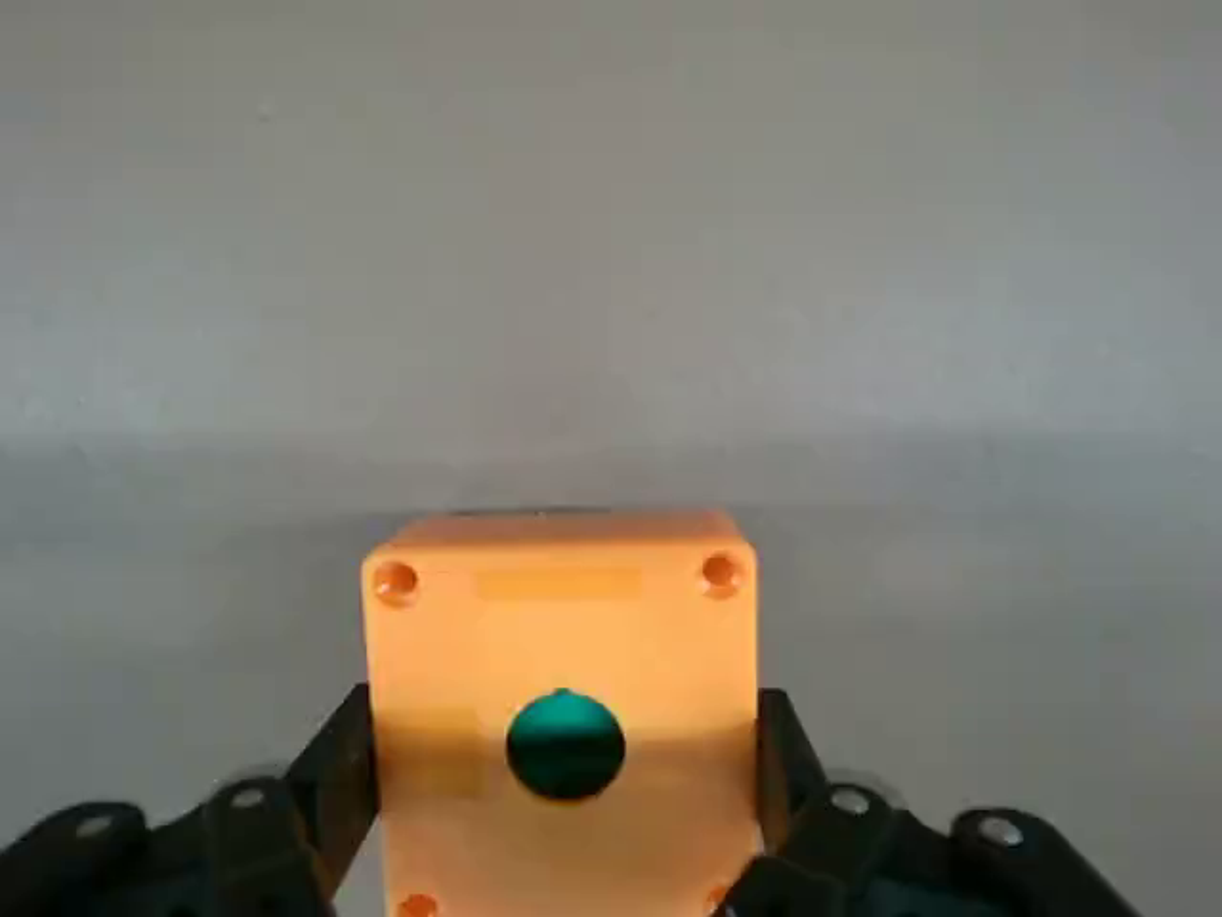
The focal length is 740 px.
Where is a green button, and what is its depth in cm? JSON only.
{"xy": [566, 744], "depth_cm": 13.7}
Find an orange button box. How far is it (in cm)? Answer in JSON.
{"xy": [562, 688], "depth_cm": 13.4}
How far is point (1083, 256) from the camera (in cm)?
22.3
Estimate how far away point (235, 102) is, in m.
0.200
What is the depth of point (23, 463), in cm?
20.0
